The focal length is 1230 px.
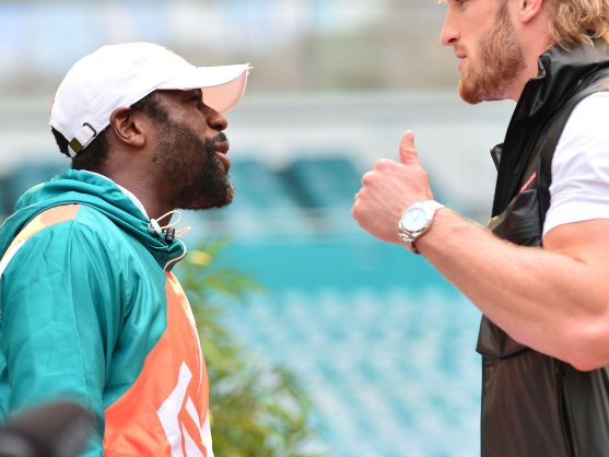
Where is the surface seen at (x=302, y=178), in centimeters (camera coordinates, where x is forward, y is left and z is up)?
(1259, 2, 51)

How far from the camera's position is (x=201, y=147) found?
1995mm

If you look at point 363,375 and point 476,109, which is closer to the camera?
point 363,375

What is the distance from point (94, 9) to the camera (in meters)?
13.2

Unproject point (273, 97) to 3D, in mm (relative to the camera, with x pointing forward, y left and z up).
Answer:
(13356, 333, 1421)

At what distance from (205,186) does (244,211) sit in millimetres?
9375

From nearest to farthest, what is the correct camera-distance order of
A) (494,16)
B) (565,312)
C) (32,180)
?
(565,312) → (494,16) → (32,180)

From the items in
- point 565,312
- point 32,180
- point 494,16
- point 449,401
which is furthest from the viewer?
point 32,180

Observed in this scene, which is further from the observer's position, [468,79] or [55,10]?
[55,10]

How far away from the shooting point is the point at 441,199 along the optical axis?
12.3m

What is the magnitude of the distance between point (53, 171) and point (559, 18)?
11228 mm

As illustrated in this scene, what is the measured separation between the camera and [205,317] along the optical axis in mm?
4083

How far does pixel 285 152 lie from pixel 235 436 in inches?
363

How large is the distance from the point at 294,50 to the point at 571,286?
40.3 feet

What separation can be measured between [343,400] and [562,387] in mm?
8084

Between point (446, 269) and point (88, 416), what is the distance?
0.69 meters

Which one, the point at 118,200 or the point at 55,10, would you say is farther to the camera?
the point at 55,10

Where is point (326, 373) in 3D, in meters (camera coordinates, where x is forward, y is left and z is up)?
(9.83, -0.18, -1.16)

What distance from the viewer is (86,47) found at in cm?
1318

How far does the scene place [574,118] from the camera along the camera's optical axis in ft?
5.35

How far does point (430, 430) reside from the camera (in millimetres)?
9317

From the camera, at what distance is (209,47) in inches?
524

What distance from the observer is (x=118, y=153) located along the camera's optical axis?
196 centimetres
